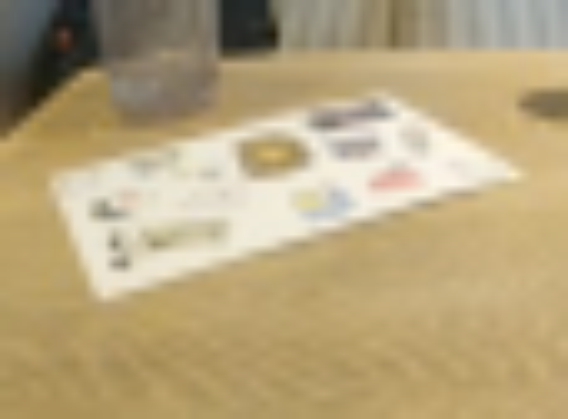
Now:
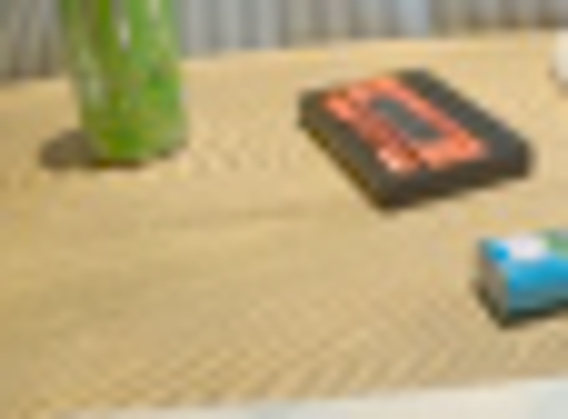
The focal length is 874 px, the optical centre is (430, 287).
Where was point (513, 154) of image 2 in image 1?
out of view
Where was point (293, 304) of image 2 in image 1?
out of view
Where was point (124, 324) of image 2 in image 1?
out of view
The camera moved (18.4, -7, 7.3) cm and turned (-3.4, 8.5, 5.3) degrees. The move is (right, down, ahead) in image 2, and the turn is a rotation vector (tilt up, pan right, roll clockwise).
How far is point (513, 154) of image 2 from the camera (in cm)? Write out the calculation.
Same point in image 1: out of view, so can't triangulate
Depth by eye ≈ 40.4 cm
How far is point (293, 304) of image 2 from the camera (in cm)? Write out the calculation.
Same point in image 1: out of view, so can't triangulate
Depth by eye ≈ 33.1 cm
